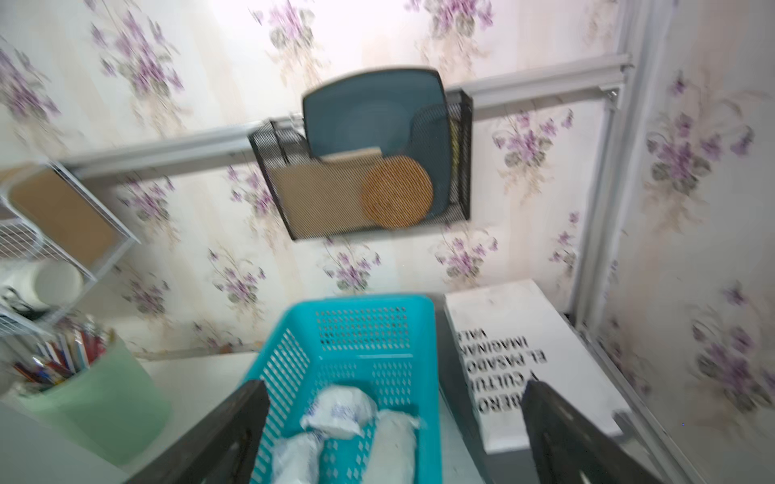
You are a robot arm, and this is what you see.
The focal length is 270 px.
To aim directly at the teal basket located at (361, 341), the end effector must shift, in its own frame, down.
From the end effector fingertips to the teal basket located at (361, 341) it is 424 millimeters.
